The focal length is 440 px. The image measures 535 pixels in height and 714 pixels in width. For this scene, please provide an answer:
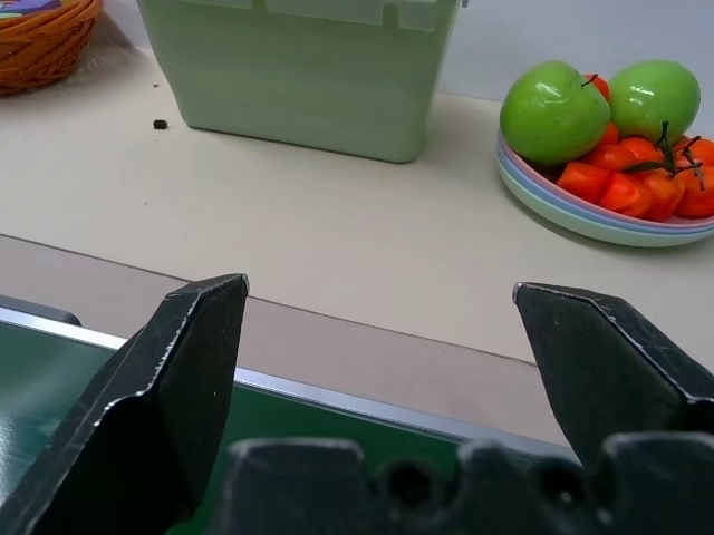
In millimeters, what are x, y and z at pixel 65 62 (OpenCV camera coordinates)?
(-299, -213, 459)

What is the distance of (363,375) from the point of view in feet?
0.761

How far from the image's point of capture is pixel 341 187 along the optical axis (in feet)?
1.227

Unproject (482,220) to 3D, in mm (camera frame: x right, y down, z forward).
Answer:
(106, -36, 351)

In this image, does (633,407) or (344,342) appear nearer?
(633,407)

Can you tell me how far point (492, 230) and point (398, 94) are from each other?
0.412 ft

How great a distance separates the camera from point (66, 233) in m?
0.307

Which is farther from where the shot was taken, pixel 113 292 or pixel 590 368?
pixel 113 292

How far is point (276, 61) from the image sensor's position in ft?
1.083

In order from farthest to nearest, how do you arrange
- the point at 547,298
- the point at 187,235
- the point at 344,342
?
the point at 187,235
the point at 344,342
the point at 547,298

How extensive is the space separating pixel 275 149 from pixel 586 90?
10.13 inches

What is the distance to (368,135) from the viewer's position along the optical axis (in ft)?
1.171

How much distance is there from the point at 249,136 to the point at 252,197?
93mm

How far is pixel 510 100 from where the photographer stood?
331 millimetres

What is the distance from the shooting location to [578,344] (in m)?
0.078

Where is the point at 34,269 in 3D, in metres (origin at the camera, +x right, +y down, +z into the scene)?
(-0.201, 0.002, 0.278)

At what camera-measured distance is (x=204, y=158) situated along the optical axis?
395 millimetres

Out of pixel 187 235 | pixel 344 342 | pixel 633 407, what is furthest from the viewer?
pixel 187 235

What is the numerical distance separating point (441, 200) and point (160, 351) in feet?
1.086

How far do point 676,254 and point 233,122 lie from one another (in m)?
0.369

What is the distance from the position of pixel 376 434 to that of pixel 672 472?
3.37 inches

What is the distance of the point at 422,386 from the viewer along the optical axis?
22.9cm

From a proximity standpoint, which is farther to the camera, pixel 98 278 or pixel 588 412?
pixel 98 278
